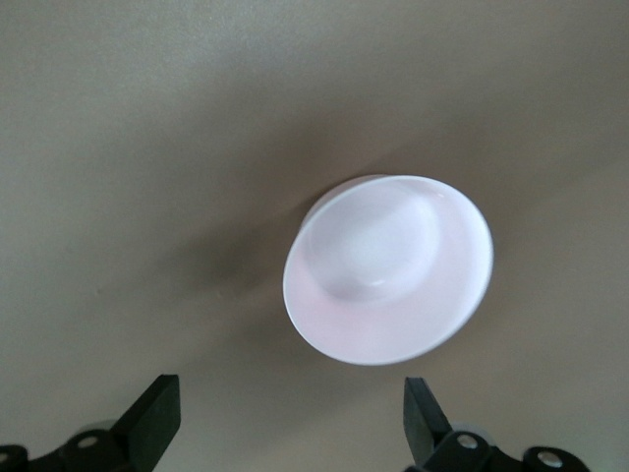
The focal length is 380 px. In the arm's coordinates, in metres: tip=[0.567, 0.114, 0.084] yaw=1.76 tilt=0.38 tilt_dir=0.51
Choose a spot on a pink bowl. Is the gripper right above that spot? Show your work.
Pink bowl: pixel (387, 267)
Going straight down, the gripper lands at: (284, 295)
Gap right in the picture ≈ 0.072 m
Gap up in the picture ≈ -0.006 m (measured parallel to the ground, though from here the point appears above the landing spot)
Picture right, in the arm's axes = (cos(yaw), sin(yaw)) = (cos(1.76), sin(1.76)) = (-0.188, 0.982)
Picture up, in the arm's axes = (-sin(yaw), cos(yaw)) = (-0.982, -0.188)
Move = gap right × picture right + gap up × picture up = 0.072 × (-0.188, 0.982) + (-0.006) × (-0.982, -0.188) = (-0.008, 0.072) m
Goal = tip + move = (0.567, 0.114) + (-0.008, 0.072) = (0.559, 0.186) m
Length of the move = √((-0.008)² + 0.072²) = 0.072 m
Lined up (within 0.02 m)? 0.072 ≥ 0.02, so no
